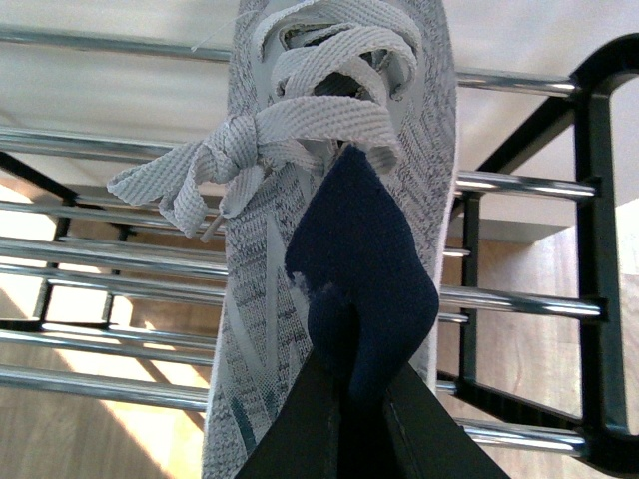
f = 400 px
Would the rods seen at <519, 300> be farther from the viewpoint than the spot at pixel <565, 336>? Return a boolean. false
Report the depth value at the spot at pixel <171, 169>. Use a full sentence. The picture puts the spot at pixel <171, 169> at a depth of 10.2 cm.
what is distance of the spot at pixel <344, 362> to the camera
Use a full sentence. Looking through the camera, the spot at pixel <344, 362> is about 7.1 cm away.
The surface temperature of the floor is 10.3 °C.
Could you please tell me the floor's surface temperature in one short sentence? The floor's surface temperature is 10.3 °C.
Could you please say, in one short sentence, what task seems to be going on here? A long grey item, possibly a shoe or slipper, seems to be being picked up from or placed on a rack.
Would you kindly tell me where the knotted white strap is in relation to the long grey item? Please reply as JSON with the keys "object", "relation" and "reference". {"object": "knotted white strap", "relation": "on", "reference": "long grey item"}
Of the spot at pixel <525, 439> and the spot at pixel <397, 450>, which sits deeper in the scene? Use a full sentence. Ranking the spot at pixel <525, 439> and the spot at pixel <397, 450> by depth, the farther comes out as the spot at pixel <525, 439>.
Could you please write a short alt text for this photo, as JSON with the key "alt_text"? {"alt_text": "A long grey fabric item with a knotted white strap, seen above a rack of shiny metal rods with a black frame"}
